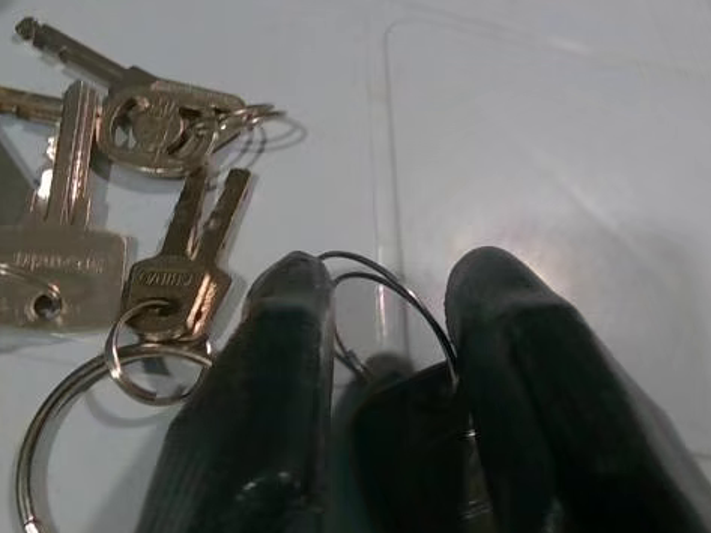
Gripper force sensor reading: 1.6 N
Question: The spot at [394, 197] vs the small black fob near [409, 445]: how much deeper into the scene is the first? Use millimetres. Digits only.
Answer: 37

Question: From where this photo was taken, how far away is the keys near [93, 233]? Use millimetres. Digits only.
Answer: 113

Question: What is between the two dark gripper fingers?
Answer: A dark object with thin metal rings is between the gripper fingers.

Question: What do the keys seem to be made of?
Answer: Shiny metal

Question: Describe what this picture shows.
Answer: Two dark gripper fingers reach toward a black object with thin metal rings, beside several metal keys and key rings on a pale surface.

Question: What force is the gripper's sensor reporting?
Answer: The gripper's force sensor is reporting 1.6 N.

